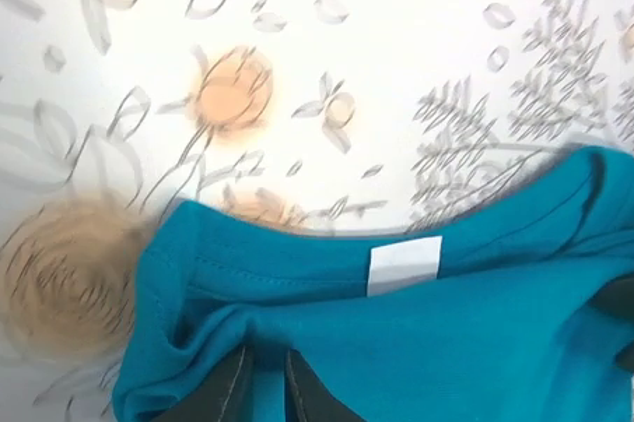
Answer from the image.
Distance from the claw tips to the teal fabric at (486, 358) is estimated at 82 mm.
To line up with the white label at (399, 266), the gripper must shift right.
